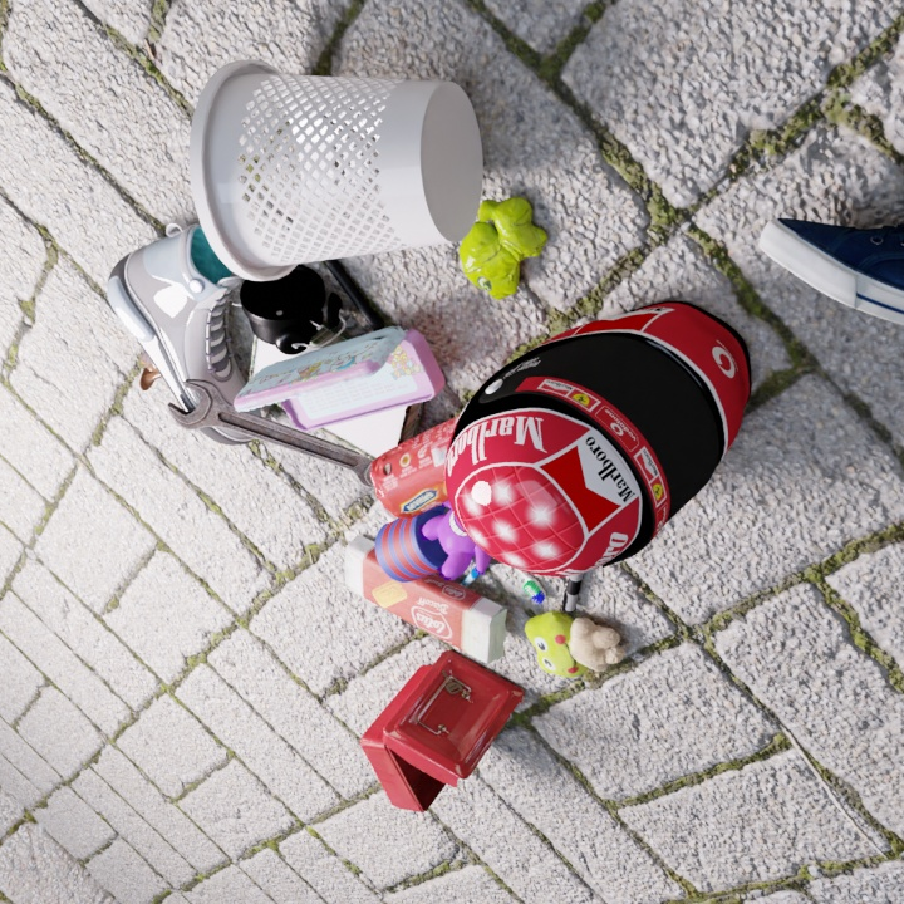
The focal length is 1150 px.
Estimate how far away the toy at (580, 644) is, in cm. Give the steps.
Edges: (527, 639), (622, 639)
Actual size ~ 10.7 cm
Size in pixels = 622 - 527 = 95 px
Distance = focal length * actual size / size in pixels = 1150 * 10.7 / 95 = 129.5 cm
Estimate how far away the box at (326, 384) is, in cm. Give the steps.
Edges: (234, 406), (434, 357)
Actual size ~ 21.0 cm
Size in pixels = sqrt((434 - 234)**2 + (406 - 357)**2) = 206 px
Distance = focal length * actual size / size in pixels = 1150 * 21.0 / 206 = 117.2 cm
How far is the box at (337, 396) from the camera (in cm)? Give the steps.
Edges: (234, 406), (430, 347)
Actual size ~ 22.6 cm
Size in pixels = sqrt((430 - 234)**2 + (406 - 347)**2) = 205 px
Distance = focal length * actual size / size in pixels = 1150 * 22.6 / 205 = 126.8 cm
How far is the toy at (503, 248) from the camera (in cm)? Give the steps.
Edges: (527, 199), (474, 285)
Actual size ~ 9.3 cm
Size in pixels = sqrt((527 - 474)**2 + (285 - 199)**2) = 101 px
Distance = focal length * actual size / size in pixels = 1150 * 9.3 / 101 = 105.9 cm
